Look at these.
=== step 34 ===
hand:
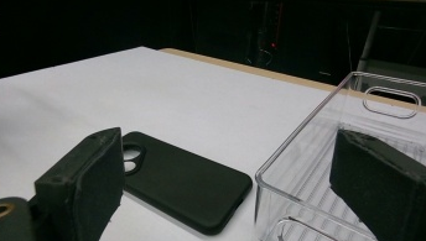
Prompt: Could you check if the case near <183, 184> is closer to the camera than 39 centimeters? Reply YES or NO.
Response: YES

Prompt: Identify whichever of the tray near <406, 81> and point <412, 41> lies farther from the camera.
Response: point <412, 41>

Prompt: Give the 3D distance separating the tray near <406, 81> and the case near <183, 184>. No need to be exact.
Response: 28 centimeters

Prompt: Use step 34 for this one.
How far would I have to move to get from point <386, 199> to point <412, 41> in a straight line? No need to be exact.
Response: 186 centimeters

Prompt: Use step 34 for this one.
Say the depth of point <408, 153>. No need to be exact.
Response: 31 centimeters

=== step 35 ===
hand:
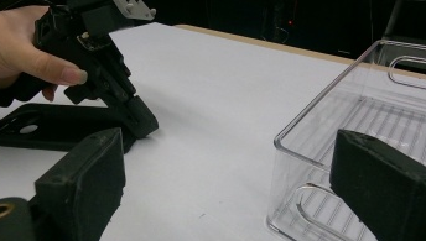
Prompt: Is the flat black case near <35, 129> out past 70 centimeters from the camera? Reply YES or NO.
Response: NO

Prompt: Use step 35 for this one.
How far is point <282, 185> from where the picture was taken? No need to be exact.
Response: 16 centimeters

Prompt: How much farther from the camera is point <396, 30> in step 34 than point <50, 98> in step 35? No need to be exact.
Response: 126 centimeters

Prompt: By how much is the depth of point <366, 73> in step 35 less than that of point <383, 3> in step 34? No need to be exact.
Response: 63 centimeters

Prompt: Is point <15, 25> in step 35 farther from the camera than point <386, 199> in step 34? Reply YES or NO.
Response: YES

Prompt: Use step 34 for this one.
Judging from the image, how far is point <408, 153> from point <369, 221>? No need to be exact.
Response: 29 centimeters

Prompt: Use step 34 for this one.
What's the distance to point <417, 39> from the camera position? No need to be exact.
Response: 151 centimeters

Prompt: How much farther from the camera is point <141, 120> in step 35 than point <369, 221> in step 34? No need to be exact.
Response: 19 centimeters

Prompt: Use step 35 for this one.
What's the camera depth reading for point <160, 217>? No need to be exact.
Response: 20 centimeters

